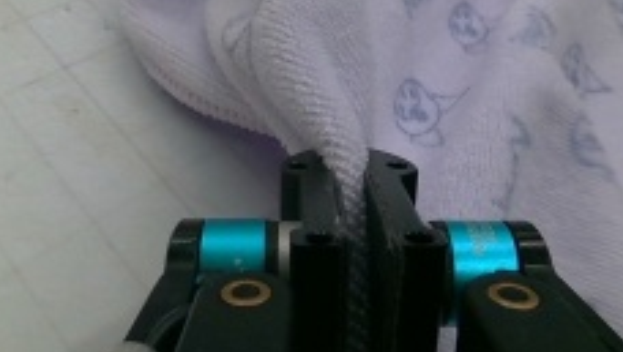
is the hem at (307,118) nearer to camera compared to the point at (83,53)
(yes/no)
Yes.

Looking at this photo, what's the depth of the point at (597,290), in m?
It's 0.14 m away.

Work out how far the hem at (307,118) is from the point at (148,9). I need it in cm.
Straight line: 8 cm.

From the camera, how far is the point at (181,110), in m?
0.16 m from the camera.

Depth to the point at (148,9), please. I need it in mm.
The point at (148,9) sits about 162 mm away.

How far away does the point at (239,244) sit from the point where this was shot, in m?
Maybe 0.08 m.

